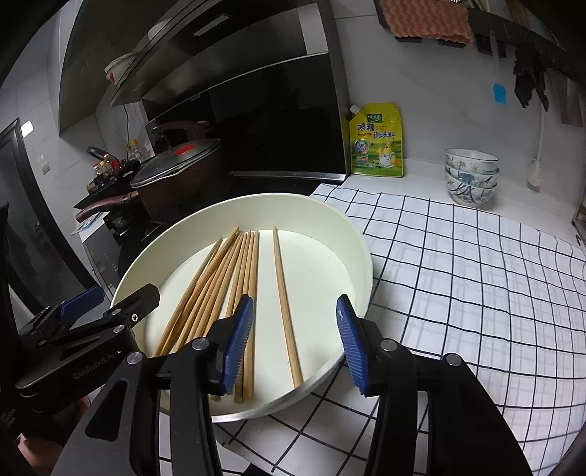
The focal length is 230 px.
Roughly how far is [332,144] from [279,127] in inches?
5.58

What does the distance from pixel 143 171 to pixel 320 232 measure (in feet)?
1.043

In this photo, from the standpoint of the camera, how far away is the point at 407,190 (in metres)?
0.413

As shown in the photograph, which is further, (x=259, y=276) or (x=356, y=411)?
(x=259, y=276)

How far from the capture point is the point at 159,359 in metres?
0.071

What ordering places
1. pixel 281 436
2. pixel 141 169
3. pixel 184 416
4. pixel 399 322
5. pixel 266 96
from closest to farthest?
1. pixel 184 416
2. pixel 281 436
3. pixel 399 322
4. pixel 141 169
5. pixel 266 96

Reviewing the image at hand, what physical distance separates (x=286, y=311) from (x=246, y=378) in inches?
3.09

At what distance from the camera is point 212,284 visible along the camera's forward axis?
0.263 m

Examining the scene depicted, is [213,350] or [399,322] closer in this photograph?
[213,350]

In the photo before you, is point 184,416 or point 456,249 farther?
point 456,249

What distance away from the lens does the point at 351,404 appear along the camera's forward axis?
158 millimetres

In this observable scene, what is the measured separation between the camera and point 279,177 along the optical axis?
1.893 feet

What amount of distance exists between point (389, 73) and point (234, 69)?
1.227 ft

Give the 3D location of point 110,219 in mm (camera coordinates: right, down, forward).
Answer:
(-634, -105, 581)

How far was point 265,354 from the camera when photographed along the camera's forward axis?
7.44 inches

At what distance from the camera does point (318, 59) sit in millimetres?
332

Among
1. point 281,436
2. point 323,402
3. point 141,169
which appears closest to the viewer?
point 281,436

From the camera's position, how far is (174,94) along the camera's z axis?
562 mm

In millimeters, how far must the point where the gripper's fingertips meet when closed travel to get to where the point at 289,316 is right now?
92

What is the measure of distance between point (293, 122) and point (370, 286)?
17.64 inches

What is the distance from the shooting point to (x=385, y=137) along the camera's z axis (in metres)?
0.432

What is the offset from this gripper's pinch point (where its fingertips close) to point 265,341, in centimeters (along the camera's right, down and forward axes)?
(-2.9, 5.0, 7.2)

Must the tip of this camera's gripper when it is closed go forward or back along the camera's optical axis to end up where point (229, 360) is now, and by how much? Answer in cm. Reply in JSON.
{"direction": "back", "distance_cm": 5.5}

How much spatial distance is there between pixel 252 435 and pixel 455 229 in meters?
0.381

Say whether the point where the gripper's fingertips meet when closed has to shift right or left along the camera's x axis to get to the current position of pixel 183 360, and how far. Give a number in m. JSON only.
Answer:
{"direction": "left", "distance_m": 0.040}

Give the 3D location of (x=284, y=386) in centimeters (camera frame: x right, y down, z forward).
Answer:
(-0.8, 11.3, 16.3)

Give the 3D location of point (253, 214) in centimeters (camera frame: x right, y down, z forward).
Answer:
(-6.0, -5.2, 32.7)
